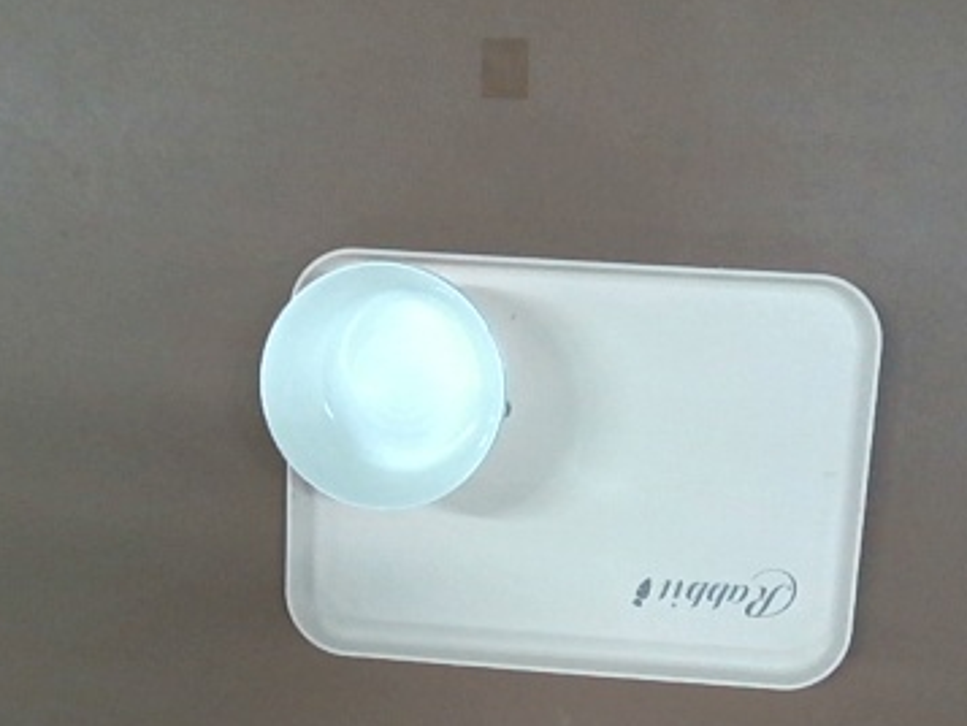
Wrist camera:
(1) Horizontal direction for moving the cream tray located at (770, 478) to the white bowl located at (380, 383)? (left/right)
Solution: left
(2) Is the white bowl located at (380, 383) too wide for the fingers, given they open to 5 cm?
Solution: yes
